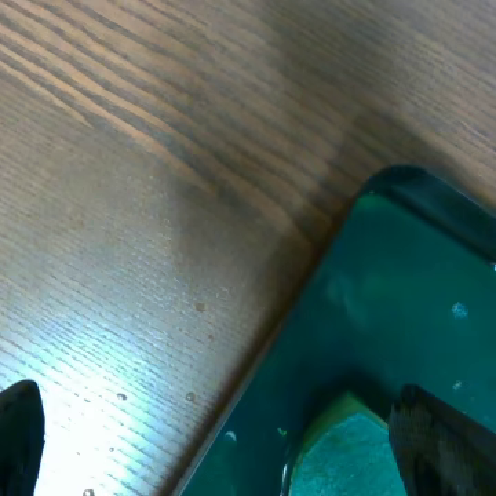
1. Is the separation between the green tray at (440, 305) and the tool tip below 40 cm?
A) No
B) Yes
B
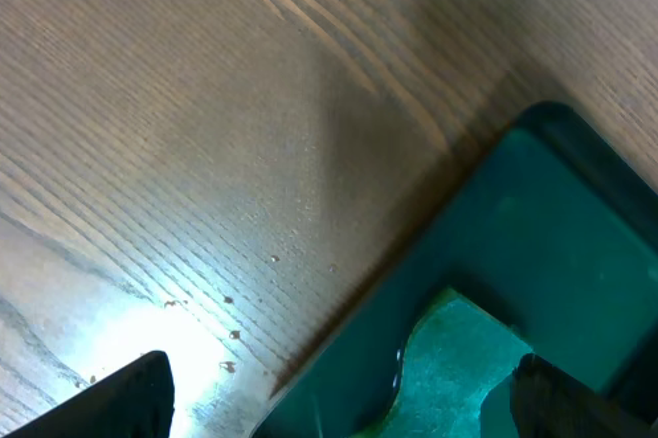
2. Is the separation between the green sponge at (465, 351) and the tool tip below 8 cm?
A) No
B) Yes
A
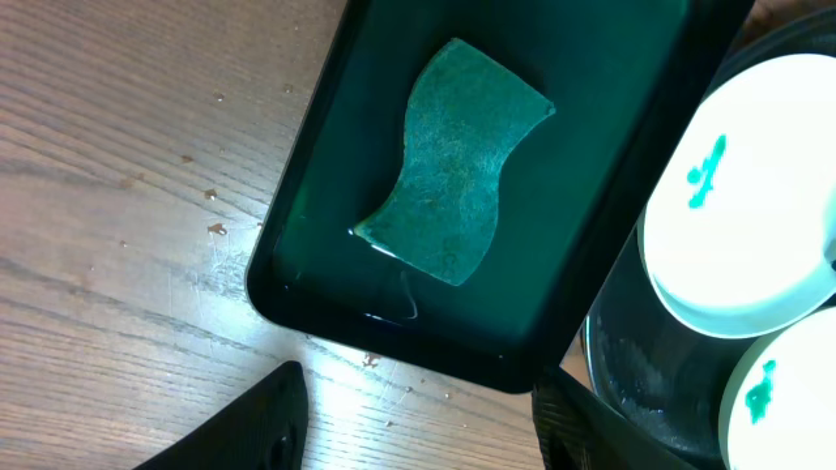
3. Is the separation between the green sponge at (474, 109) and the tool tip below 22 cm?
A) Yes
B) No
A
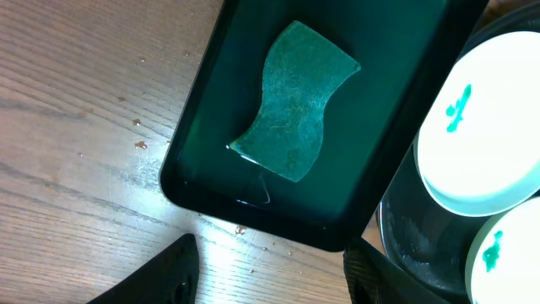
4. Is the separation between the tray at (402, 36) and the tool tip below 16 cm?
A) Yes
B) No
B
